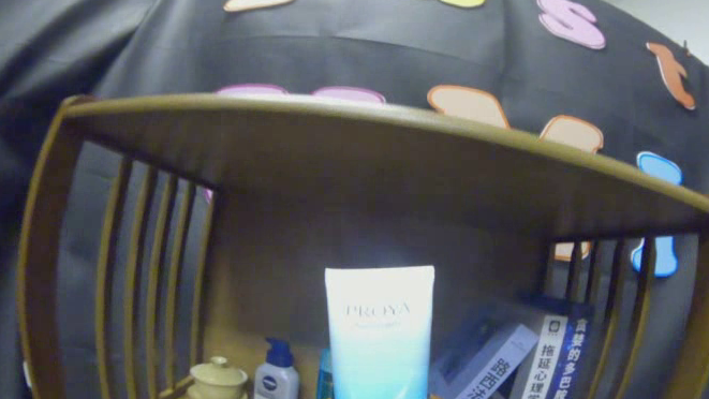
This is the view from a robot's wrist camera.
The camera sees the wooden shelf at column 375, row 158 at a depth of 10.8 in.
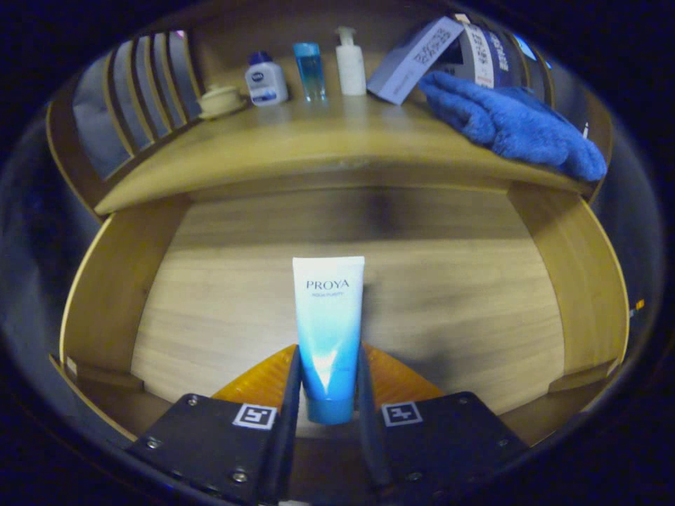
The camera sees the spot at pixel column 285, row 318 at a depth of 7.6 in.
